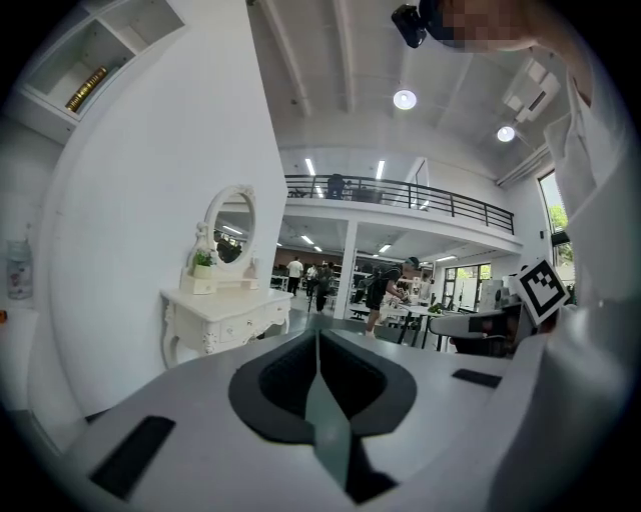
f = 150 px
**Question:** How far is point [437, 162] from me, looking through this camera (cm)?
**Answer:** 346.8 centimetres

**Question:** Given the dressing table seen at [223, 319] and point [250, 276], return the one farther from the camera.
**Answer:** point [250, 276]

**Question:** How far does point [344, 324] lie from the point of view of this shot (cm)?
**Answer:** 302.1 centimetres

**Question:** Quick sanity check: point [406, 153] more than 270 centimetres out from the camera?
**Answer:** yes

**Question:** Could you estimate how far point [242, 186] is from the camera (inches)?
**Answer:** 40.0 inches

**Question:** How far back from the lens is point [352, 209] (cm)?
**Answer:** 337.3 centimetres

